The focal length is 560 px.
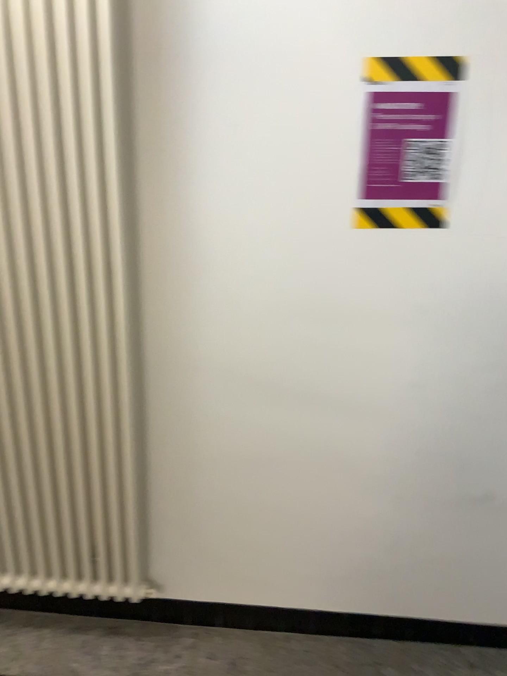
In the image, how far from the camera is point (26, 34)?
3.89 ft

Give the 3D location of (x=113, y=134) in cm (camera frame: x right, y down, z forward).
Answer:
(-32, -46, 131)

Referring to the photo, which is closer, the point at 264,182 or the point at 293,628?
the point at 264,182

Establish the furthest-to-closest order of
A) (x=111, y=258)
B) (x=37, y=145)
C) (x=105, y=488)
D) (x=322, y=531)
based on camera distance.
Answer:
(x=322, y=531) → (x=105, y=488) → (x=111, y=258) → (x=37, y=145)

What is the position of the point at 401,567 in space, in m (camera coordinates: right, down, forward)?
(0.45, 0.72, 1.71)

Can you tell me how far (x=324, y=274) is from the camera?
1422 millimetres

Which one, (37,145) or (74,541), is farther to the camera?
(74,541)

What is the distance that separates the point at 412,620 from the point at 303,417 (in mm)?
779

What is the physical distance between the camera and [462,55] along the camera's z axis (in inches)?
49.1

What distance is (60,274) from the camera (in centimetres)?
138

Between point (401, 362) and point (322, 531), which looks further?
point (322, 531)

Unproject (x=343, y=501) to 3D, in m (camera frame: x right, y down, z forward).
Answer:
(0.27, 0.50, 1.65)

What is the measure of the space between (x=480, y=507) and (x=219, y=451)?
0.77m

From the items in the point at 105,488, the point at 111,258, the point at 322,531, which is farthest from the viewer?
the point at 322,531

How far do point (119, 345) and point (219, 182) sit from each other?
19.3 inches

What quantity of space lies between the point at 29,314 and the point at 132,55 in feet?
2.16

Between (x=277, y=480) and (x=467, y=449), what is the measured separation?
54 cm

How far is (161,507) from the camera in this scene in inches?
66.1

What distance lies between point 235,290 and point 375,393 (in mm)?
471

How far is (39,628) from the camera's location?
1.76 metres

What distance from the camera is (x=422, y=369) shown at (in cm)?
150

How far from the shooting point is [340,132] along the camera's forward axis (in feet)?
4.28

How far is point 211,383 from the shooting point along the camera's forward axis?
1.54 meters
